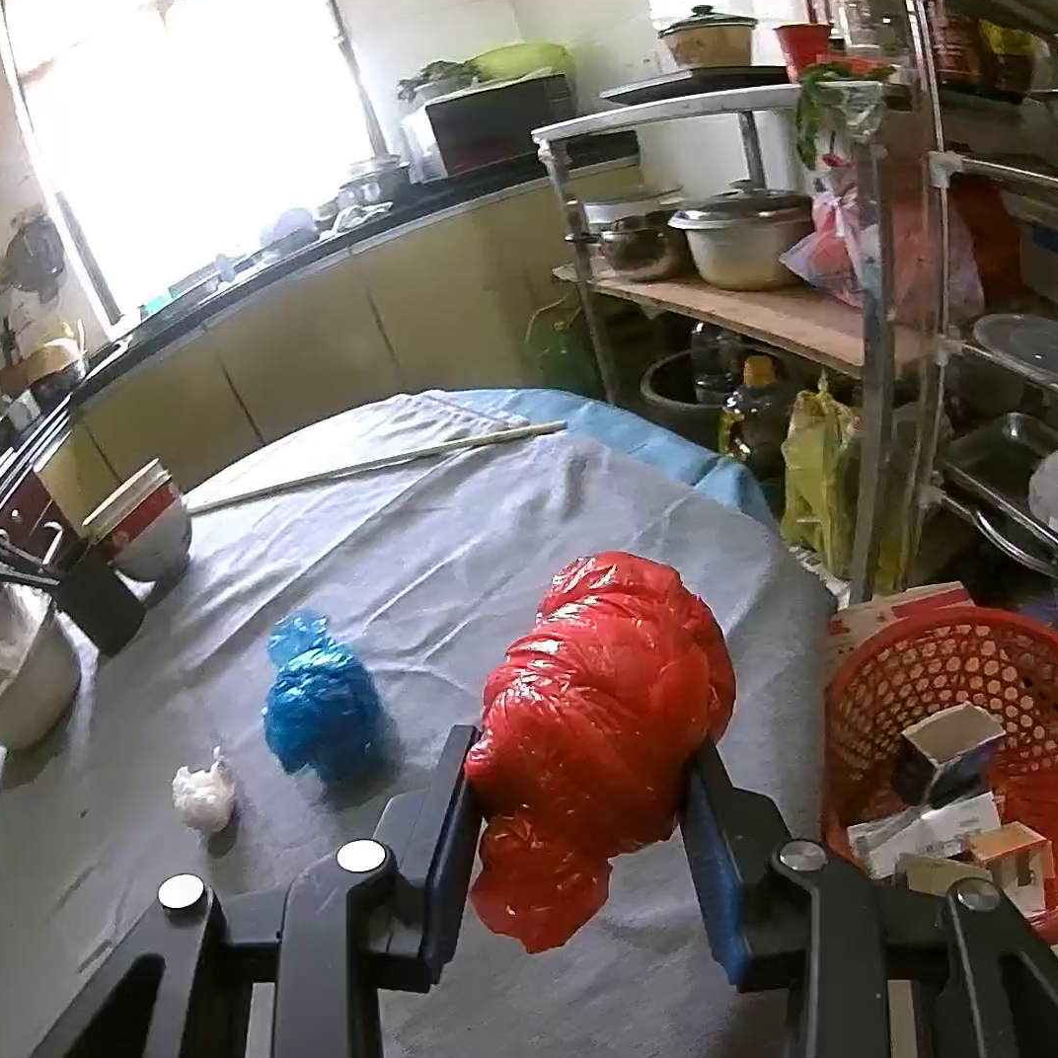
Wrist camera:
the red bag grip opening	3.9 cm
